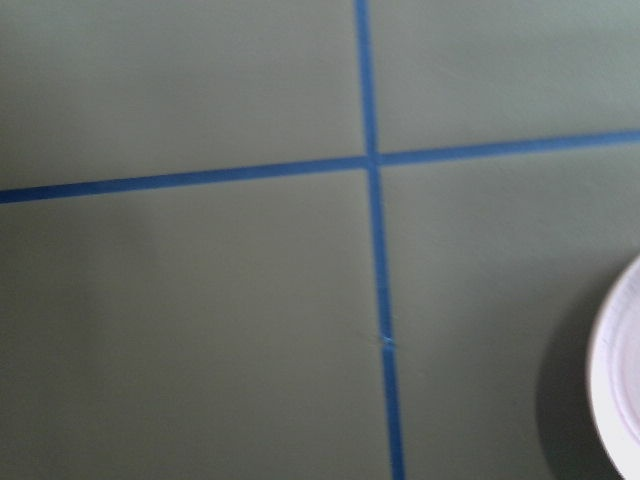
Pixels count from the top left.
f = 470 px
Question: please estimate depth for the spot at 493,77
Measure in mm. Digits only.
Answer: 338

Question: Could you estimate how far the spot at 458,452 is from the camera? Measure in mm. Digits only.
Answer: 338

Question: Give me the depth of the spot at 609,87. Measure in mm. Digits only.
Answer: 335

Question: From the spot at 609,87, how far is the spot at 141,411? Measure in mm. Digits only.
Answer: 417

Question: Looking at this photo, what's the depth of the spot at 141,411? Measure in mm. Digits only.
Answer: 345

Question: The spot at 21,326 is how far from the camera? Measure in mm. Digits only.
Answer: 347

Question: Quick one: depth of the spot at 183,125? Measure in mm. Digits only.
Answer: 344

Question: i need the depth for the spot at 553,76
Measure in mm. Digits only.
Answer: 337

